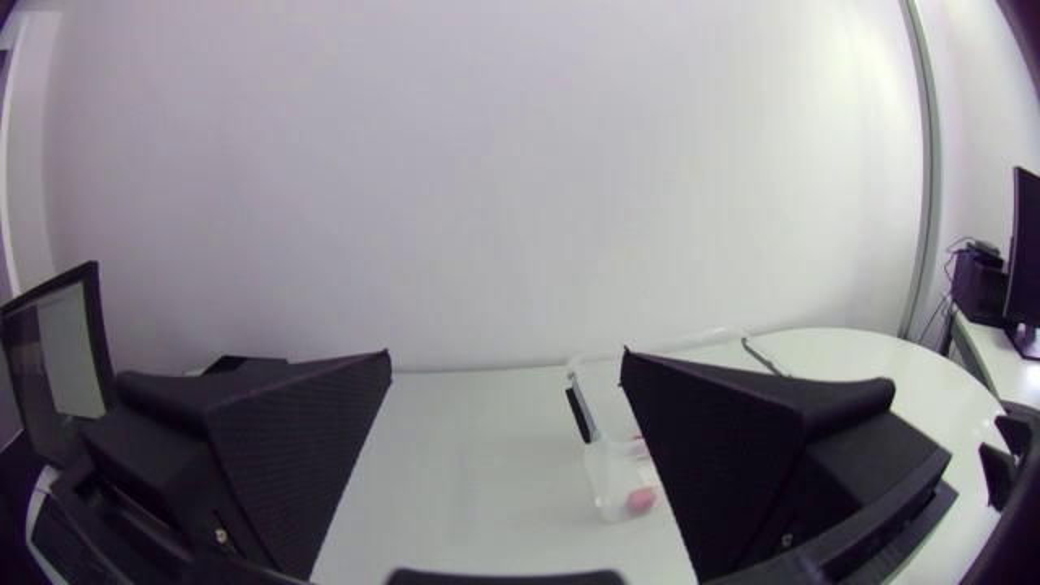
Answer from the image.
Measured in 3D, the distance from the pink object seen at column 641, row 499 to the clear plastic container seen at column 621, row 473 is 0.087 metres.
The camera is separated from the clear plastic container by 0.339 metres.
